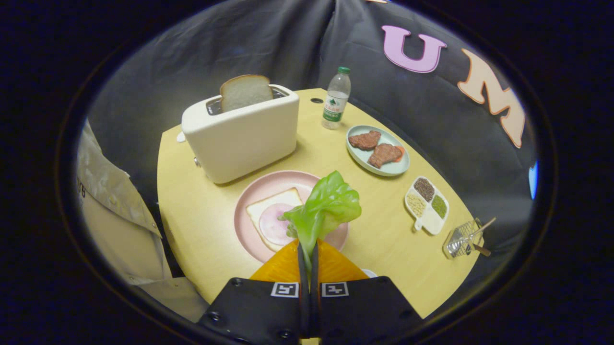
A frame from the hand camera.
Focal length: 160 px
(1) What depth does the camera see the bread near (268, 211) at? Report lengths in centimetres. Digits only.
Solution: 25.9
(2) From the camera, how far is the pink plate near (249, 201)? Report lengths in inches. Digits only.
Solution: 10.8
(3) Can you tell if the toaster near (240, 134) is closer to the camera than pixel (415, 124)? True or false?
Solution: true
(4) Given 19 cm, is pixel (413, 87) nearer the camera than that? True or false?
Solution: false
